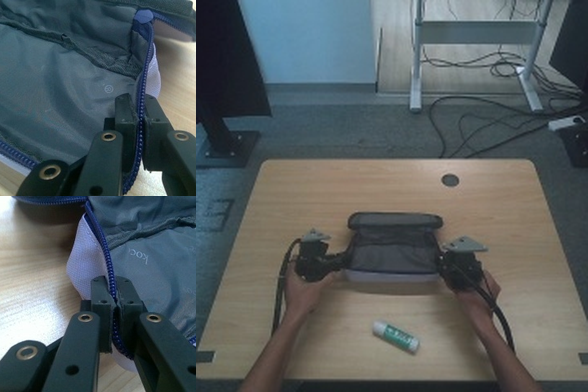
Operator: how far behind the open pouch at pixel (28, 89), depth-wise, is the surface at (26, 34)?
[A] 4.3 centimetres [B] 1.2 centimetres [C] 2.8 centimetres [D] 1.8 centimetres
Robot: A
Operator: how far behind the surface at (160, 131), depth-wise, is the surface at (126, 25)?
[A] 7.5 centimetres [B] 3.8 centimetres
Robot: A
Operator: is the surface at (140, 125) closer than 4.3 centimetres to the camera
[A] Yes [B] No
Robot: B
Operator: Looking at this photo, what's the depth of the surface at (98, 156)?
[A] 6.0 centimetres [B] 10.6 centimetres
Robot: A
